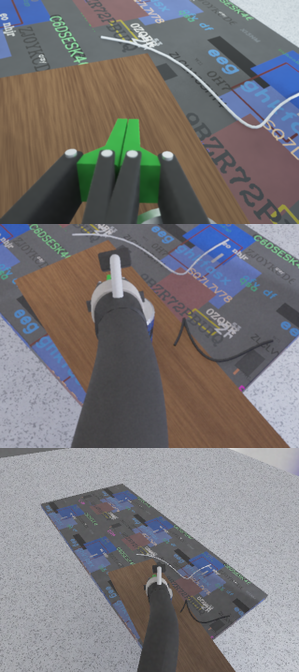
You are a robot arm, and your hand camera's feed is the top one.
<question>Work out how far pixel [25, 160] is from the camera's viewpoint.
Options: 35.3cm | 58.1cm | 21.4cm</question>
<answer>21.4cm</answer>
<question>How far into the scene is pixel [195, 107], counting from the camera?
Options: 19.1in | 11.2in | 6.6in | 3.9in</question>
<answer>11.2in</answer>
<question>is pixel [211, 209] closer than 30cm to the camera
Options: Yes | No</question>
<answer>Yes</answer>
